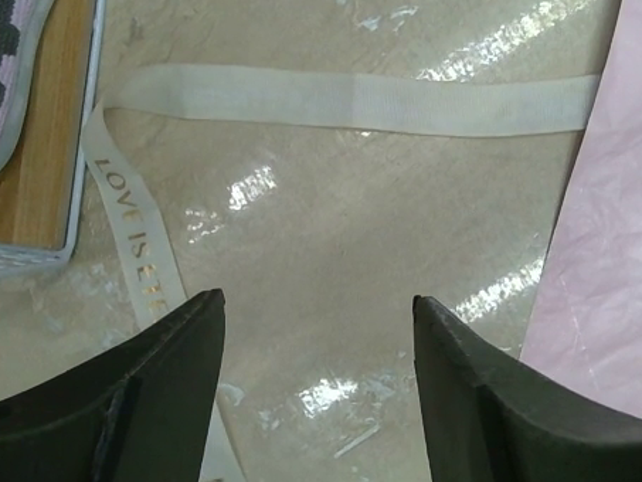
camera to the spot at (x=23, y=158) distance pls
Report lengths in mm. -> 248mm
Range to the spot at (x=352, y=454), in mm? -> 269mm
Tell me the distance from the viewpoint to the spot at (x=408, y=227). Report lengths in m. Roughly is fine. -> 0.26m
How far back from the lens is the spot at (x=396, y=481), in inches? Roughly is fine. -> 11in
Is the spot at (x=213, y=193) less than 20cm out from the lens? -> no
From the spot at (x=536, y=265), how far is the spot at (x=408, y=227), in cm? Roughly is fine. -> 6cm
